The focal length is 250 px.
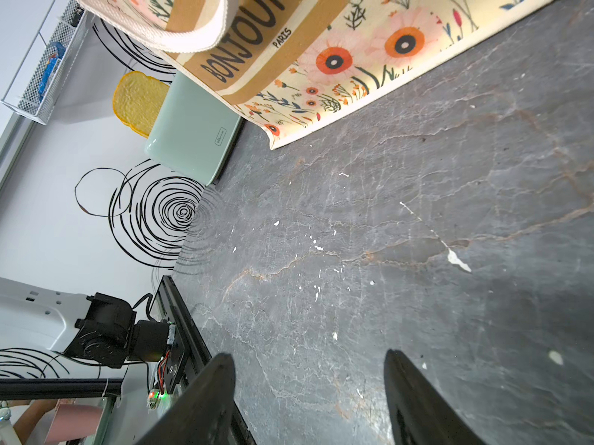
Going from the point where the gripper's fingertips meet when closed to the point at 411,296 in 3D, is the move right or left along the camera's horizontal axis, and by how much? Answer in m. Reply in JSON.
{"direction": "right", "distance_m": 0.069}

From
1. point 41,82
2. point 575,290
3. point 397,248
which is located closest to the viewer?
point 575,290

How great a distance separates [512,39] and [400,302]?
0.585 ft

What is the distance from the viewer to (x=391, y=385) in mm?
90

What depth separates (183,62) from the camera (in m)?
0.278

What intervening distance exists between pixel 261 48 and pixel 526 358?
0.268 m

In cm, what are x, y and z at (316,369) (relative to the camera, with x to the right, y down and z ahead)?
(1.6, 11.0, 19.9)

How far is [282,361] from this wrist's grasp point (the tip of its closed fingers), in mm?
156

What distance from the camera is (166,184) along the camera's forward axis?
747 mm

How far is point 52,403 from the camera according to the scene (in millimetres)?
734

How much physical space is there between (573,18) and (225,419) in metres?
0.255

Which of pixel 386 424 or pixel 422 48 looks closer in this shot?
pixel 386 424

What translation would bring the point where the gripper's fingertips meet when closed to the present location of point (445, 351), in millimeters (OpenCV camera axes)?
(76, 16, 37)

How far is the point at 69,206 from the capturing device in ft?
2.102

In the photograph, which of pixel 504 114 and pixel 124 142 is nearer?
pixel 504 114

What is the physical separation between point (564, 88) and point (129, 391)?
86.7 cm

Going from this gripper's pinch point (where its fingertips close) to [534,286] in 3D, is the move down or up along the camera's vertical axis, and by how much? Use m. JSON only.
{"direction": "up", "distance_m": 0.022}

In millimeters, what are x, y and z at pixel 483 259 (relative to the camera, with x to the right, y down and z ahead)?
(103, 19, 132)

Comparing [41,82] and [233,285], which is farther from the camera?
[41,82]

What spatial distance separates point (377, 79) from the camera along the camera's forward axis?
9.57 inches

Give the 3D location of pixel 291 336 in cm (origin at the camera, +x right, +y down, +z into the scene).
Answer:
(-0.5, 10.0, 23.6)

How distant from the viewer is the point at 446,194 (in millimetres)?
160

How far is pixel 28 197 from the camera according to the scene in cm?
60.1

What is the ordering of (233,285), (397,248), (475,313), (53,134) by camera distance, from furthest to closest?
(53,134) → (233,285) → (397,248) → (475,313)

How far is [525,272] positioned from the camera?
0.383 ft

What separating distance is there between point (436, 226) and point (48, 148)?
2.719 ft

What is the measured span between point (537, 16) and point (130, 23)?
11.61 inches
